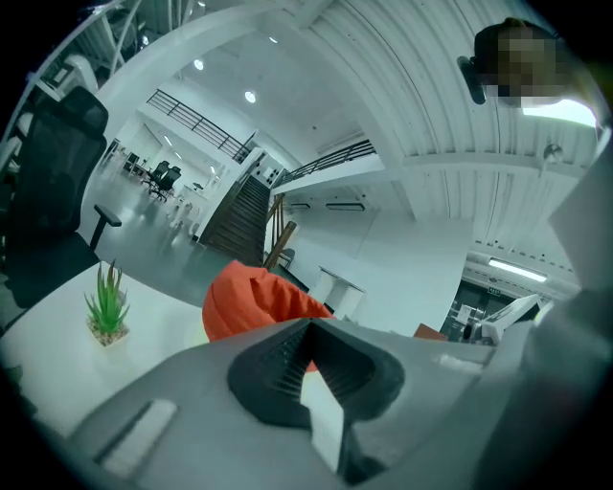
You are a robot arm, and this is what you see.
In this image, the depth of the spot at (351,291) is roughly 222.6 centimetres.
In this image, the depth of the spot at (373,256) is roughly 263.7 centimetres.
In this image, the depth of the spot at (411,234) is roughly 227.9 centimetres.
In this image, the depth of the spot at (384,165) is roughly 163.0 centimetres.
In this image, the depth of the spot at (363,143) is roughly 260.3 centimetres.
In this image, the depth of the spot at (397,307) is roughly 196.1 centimetres.
